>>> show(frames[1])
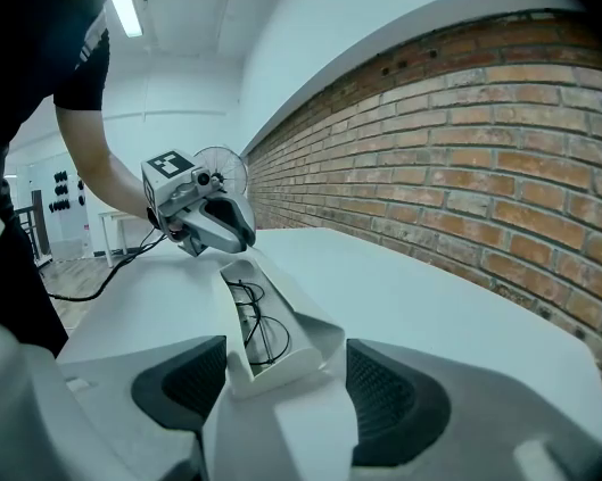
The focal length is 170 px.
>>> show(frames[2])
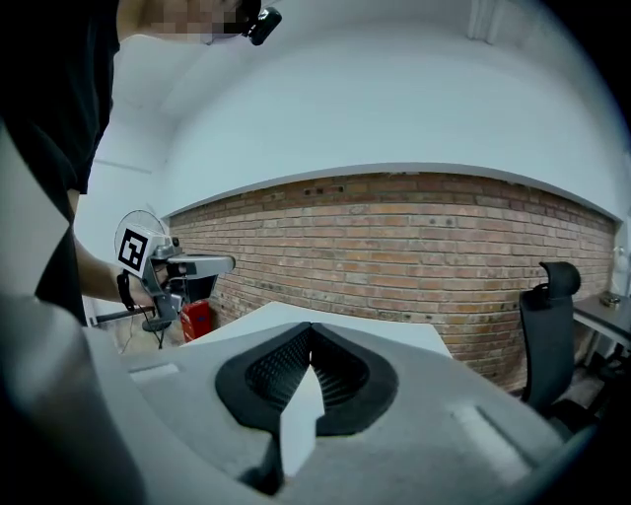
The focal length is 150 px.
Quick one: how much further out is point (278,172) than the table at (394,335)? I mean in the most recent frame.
About 0.243 m.
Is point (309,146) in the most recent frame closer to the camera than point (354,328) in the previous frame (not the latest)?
No.
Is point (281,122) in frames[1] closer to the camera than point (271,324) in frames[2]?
No.
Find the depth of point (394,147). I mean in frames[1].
About 0.516 m.
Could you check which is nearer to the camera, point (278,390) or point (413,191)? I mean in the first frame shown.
Point (278,390).
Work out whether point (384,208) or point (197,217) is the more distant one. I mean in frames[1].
Point (384,208).
